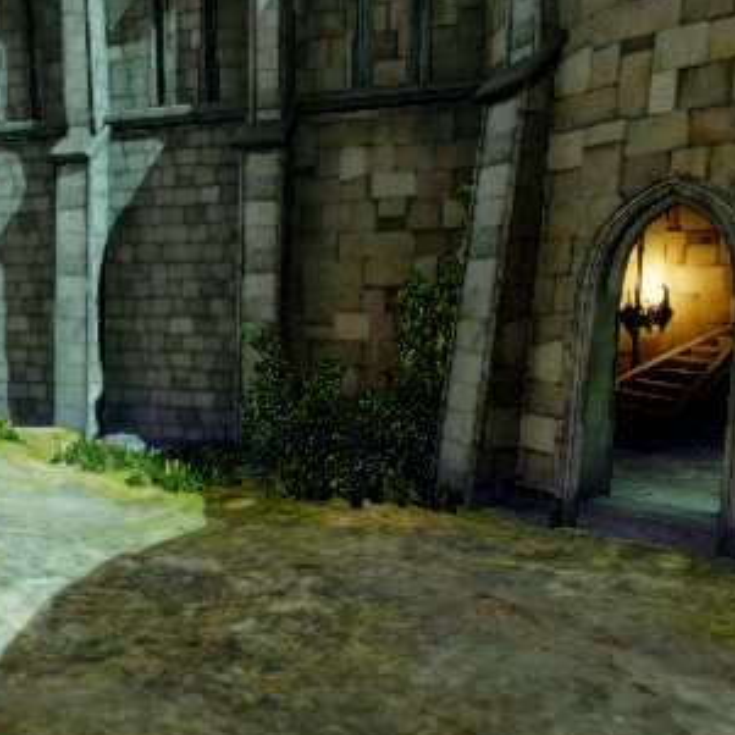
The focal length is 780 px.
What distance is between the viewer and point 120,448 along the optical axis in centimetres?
1246

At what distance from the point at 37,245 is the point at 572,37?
9882 mm

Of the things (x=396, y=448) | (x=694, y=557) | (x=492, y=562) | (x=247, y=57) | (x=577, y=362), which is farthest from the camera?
(x=247, y=57)

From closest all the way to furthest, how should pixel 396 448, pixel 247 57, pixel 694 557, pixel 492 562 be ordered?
pixel 492 562, pixel 694 557, pixel 396 448, pixel 247 57

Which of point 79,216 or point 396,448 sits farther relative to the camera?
point 79,216

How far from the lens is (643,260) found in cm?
1698

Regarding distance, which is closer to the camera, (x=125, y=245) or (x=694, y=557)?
(x=694, y=557)

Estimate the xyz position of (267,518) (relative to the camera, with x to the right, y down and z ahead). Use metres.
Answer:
(-1.21, 1.83, 9.18)

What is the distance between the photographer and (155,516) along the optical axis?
30.2ft

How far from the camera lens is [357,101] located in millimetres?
12581

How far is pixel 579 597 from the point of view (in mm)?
7021

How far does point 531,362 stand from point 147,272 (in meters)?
7.10

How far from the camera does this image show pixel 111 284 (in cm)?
1394

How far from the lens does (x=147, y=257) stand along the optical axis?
13728 mm

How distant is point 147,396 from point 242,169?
168 inches

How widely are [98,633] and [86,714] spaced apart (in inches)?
44.3

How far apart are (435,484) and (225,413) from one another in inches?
174

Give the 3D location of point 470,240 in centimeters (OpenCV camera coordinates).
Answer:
(133, -165, 1061)

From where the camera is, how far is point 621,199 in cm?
935

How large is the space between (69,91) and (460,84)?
6.85 metres

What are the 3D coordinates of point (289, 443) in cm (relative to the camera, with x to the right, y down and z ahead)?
(-125, 121, 1216)

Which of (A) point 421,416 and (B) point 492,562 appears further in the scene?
(A) point 421,416

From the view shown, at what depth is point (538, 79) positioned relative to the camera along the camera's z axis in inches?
393
